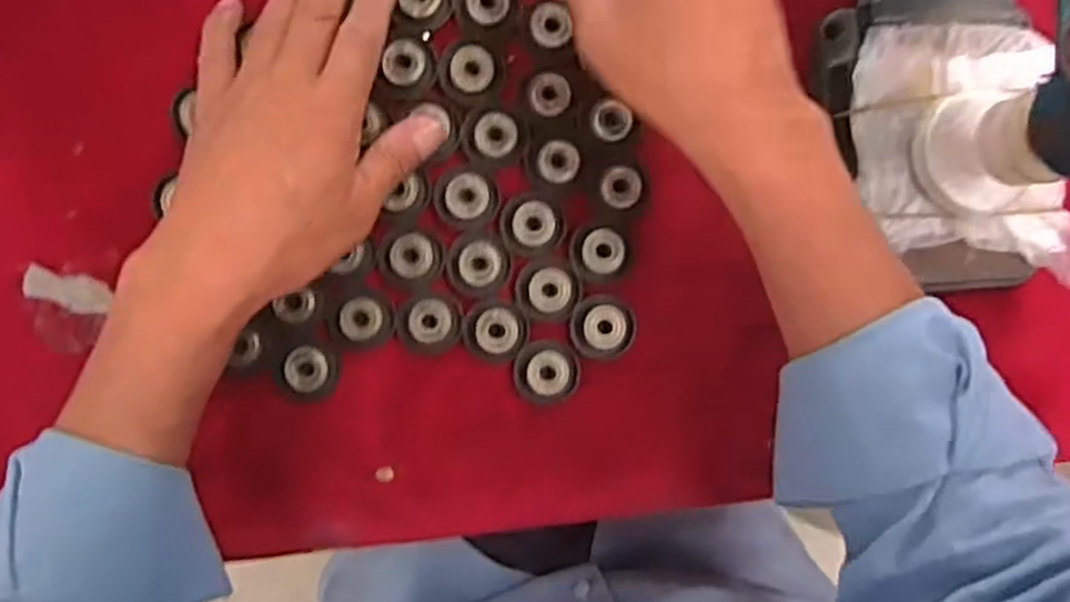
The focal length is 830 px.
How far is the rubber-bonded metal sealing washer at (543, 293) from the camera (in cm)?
42.1
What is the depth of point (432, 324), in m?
0.413
